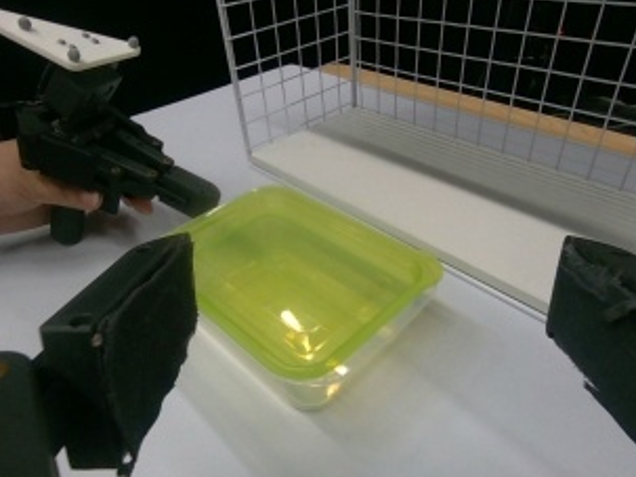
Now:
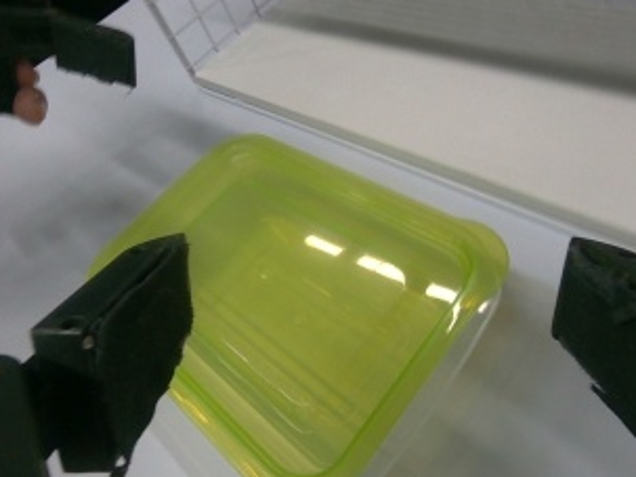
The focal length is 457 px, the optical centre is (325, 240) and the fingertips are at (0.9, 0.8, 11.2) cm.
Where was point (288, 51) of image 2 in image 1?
[327, 154]
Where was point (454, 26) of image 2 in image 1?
[450, 163]
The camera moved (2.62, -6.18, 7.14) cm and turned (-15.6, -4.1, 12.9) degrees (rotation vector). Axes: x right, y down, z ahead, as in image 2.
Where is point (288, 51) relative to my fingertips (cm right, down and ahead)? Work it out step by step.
Same point in image 1: (327, 154)
Lens distortion: small
With the camera's turn undone = (327, 154) rotated by (15.6, 4.1, -12.9) degrees = (325, 14)
Disparity in x = 325 − 288 = 37 px
Pixels from centre = 325 − 325 = 0 px
Depth = (focal length × move right − pixels from centre × move ahead) / disparity = (457 × 2.62 − 0 × 7.14) / 37 = (1197.34 − 0) / 37 = 1197.34 / 37 = 32.4 cm
Right of the camera = (x − centre x) × depth / focal length = (288 − 325) × 32.4 / 457 = -2.6 cm
Down from the camera = (y − centre y) × depth / focal length = (51 − 240) × 32.4 / 457 = -13.4 cm
From the fingertips = (right, down, depth) − fingertips = (-2.6, -13.4, 32.4) − (0.9, 0.8, 11.2) = (-3.5, -14.2, 21.2) cm
Would closing now pinch that exact spot? no
